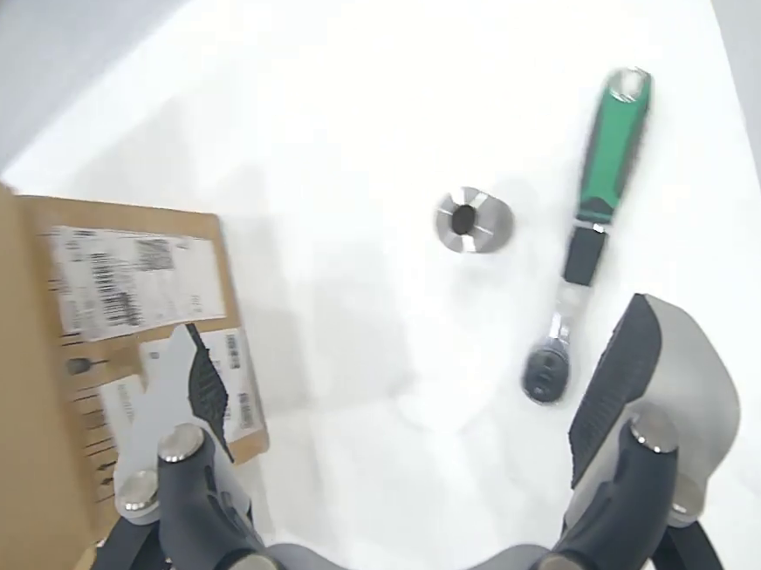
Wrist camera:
**Should a centred tool travel towards or away from the right side of the frame to grab the green handle?**
towards

**After trading the spots of the short hollow silver metal cylinder at (471, 220) and the green handle, which way would the green handle have moved in the picture, right or left?**
left

